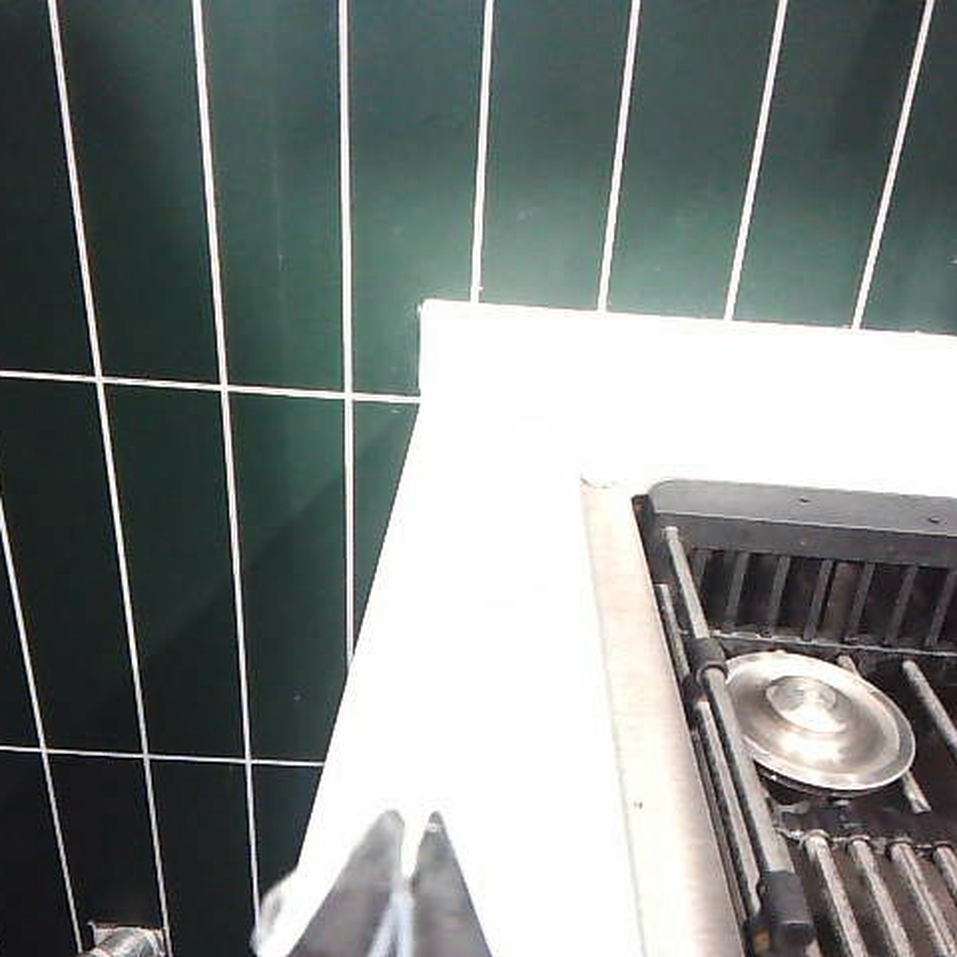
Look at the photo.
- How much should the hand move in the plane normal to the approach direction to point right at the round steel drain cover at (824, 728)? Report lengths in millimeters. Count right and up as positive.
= [142, -196]
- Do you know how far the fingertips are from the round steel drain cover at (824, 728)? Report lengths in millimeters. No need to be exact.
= 326
